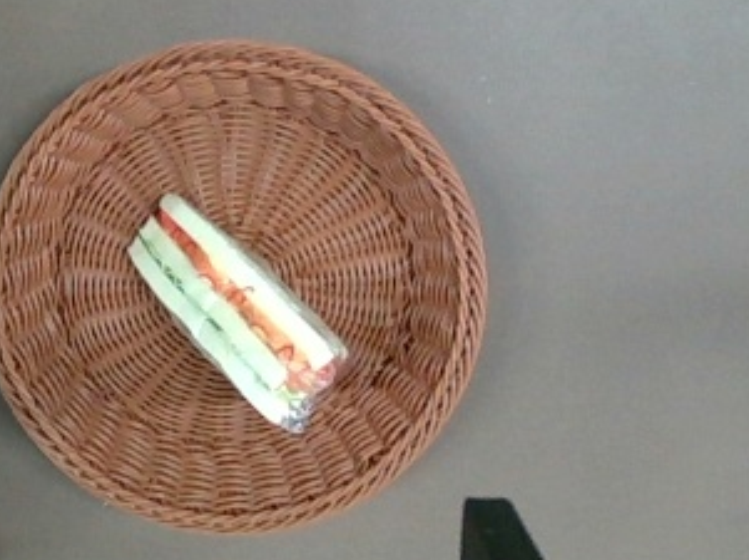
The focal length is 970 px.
Is the measured width of the sandwich below 27 mm? Reply YES or NO.
Answer:
NO
Would the sandwich need to be nudged right or left to be horizontally centred in the image?
Answer:
right
